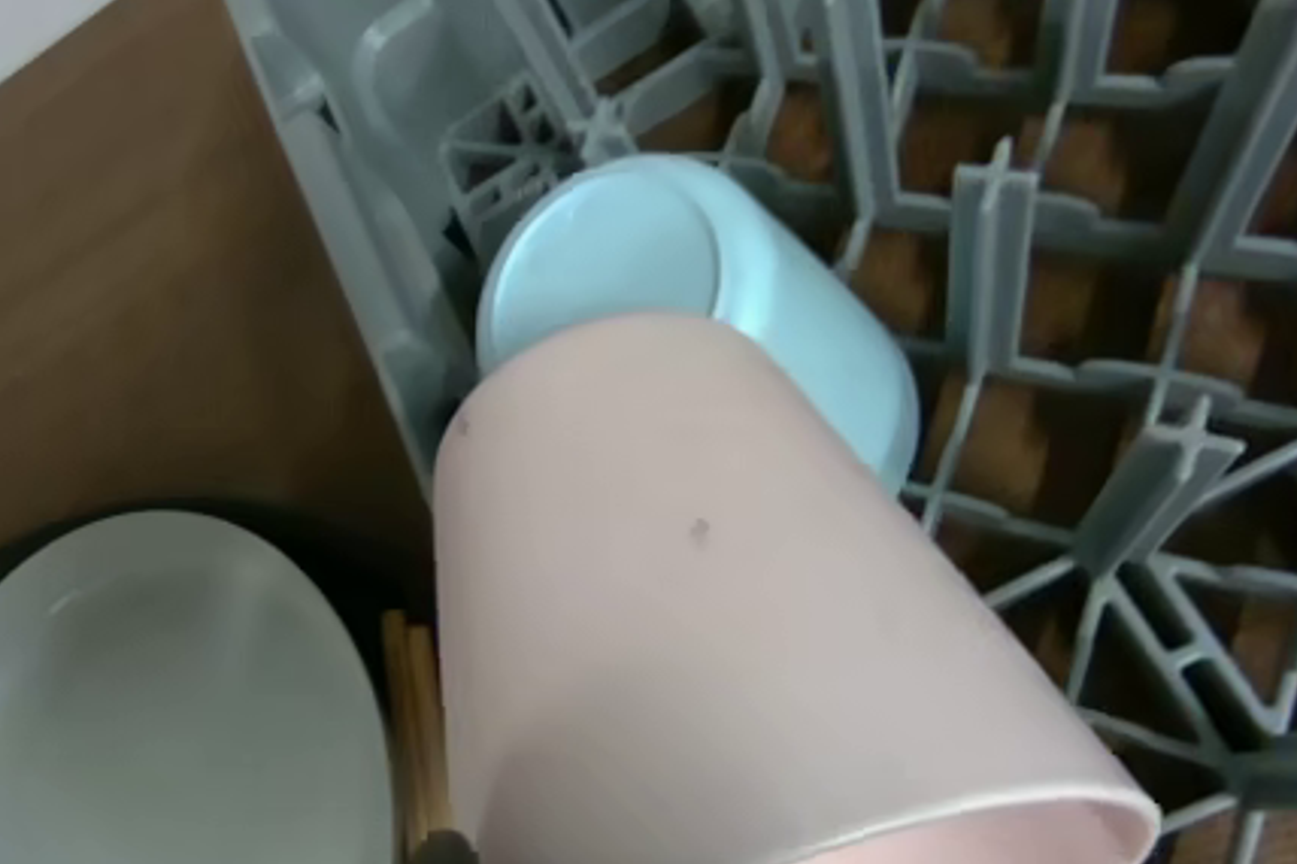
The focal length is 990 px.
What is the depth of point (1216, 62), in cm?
22.4
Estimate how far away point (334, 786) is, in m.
0.281
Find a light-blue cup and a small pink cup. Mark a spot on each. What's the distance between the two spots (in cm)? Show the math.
Light-blue cup: pixel (662, 283), depth ≈ 17.0 cm
Small pink cup: pixel (725, 647), depth ≈ 9.4 cm
Offset in the image plane ≈ 5.3 cm
Depth offset = 17.0 - 9.4 = 7.6 cm
Straight-line distance = √(offset in the image plane² + depth offset²) = √(5.3² + 7.6²) = 9.3 cm
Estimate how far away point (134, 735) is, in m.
0.311
